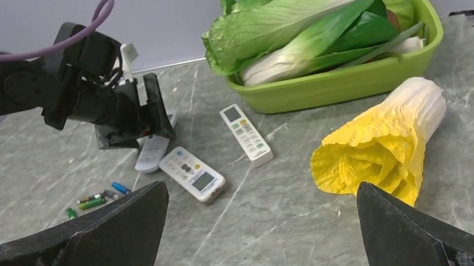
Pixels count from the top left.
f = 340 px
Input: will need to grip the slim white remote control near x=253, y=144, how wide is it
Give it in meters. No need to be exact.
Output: Something like 0.03 meters.
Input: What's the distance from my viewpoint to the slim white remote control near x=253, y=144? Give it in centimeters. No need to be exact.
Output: About 53 centimeters from the camera.
